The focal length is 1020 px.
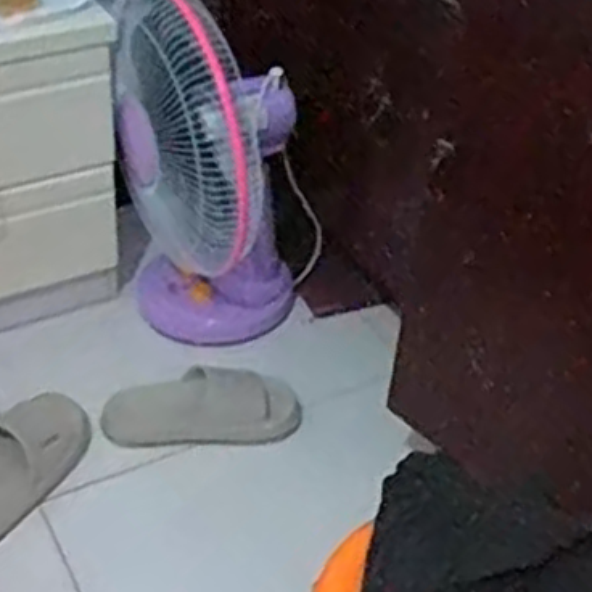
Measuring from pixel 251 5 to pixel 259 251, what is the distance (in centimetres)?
38.2

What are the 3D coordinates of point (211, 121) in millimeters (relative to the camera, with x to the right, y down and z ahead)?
(-112, -230, 1338)

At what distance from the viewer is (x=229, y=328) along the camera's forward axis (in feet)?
5.302

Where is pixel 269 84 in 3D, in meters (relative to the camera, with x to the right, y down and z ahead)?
(-0.038, -0.305, 1.461)

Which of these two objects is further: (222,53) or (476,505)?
(222,53)

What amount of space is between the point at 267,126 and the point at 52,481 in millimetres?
586

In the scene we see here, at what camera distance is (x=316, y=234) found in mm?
1603

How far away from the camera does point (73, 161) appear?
1486mm

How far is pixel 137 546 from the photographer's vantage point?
133.7 centimetres

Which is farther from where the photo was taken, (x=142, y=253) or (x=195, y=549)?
(x=142, y=253)

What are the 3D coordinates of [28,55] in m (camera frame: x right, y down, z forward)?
(-0.354, -0.318, 1.331)

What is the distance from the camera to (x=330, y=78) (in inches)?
59.65

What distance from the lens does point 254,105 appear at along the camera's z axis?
4.783 feet

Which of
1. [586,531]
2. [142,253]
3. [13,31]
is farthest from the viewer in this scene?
[142,253]

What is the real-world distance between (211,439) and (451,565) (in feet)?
1.976

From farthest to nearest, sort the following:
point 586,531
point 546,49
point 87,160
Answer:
point 87,160 > point 546,49 > point 586,531

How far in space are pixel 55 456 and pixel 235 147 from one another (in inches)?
18.57

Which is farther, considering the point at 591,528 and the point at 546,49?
the point at 546,49

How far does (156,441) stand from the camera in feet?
4.614

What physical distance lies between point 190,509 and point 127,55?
65.0 cm

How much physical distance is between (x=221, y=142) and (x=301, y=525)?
1.725 ft

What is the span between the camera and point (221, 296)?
160.5cm

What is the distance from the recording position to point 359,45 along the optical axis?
1.515 meters
